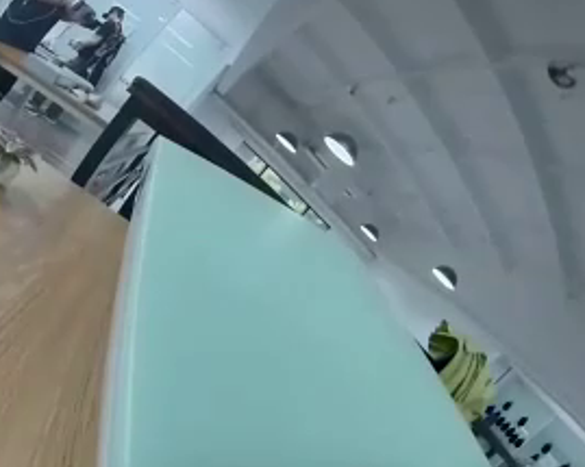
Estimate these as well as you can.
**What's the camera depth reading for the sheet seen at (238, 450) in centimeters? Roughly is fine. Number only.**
7

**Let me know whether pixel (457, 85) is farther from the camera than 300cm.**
yes

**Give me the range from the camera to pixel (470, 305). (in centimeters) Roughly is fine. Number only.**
597

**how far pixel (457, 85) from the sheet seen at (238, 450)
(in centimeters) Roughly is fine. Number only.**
459

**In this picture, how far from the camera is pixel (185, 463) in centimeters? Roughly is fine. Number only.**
6

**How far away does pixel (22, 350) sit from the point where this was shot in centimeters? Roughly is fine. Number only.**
22

